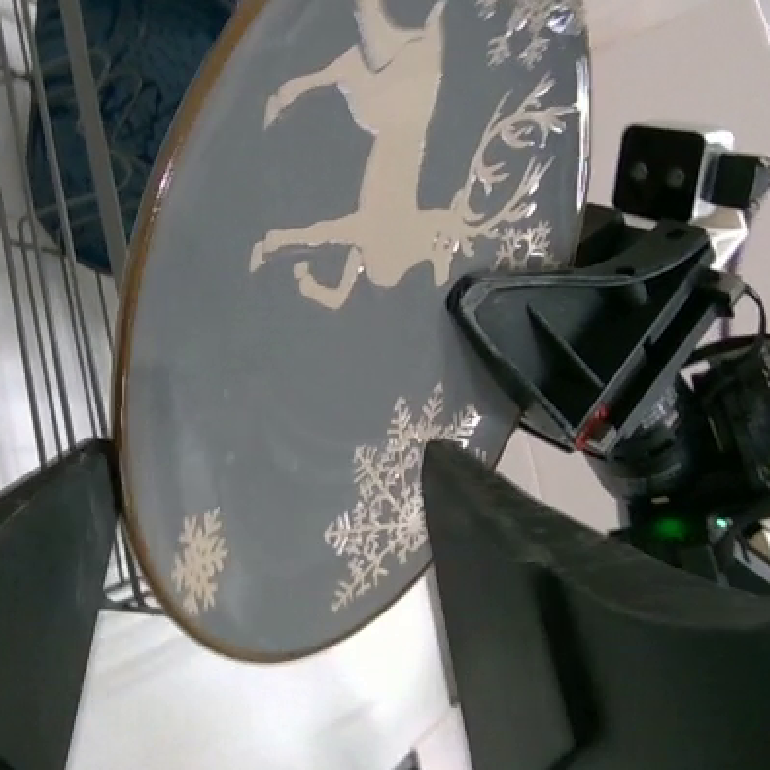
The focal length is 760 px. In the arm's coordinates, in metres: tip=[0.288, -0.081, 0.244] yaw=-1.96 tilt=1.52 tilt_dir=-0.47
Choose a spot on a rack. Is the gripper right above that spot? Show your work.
Rack: at (63, 300)
Going straight down, the gripper lands at: (186, 475)
Gap right in the image ~ 0.125 m (as if seen from straight overhead; perspective puts the point's pixel left of the landing spot)
Gap up in the image ~ 0.220 m
Image right, in the arm's axes = (cos(yaw), sin(yaw)) = (cos(-1.96), sin(-1.96)) = (-0.379, -0.925)
Image up, in the arm's axes = (-sin(yaw), cos(yaw)) = (0.925, -0.379)
Move = gap right * image right + gap up * image up = 0.125 * (-0.379, -0.925) + 0.220 * (0.925, -0.379) = (0.156, -0.199) m
New position = tip + move = (0.288, -0.081) + (0.156, -0.199) = (0.444, -0.280) m
Length of the move = sqrt(0.156**2 + (-0.199)**2) = 0.253 m
Lined up (within 0.02 m)? 0.253 >= 0.02, so no
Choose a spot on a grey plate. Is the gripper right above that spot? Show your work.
Grey plate: at (378, 142)
Going straight down, the gripper lands at: (186, 475)
Gap right in the image ~ -0.001 m
Gap up in the image ~ 0.073 m
Image right, in the arm's axes = (cos(yaw), sin(yaw)) = (cos(-1.96), sin(-1.96)) = (-0.379, -0.925)
Image up, in the arm's axes = (-sin(yaw), cos(yaw)) = (0.925, -0.379)
Move = gap right * image right + gap up * image up = -0.001 * (-0.379, -0.925) + 0.073 * (0.925, -0.379) = (0.068, -0.027) m
New position = tip + move = (0.288, -0.081) + (0.068, -0.027) = (0.356, -0.108) m
Length of the move = sqrt(0.068**2 + (-0.027)**2) = 0.073 m
Lined up (within 0.02 m)? 0.073 >= 0.02, so no
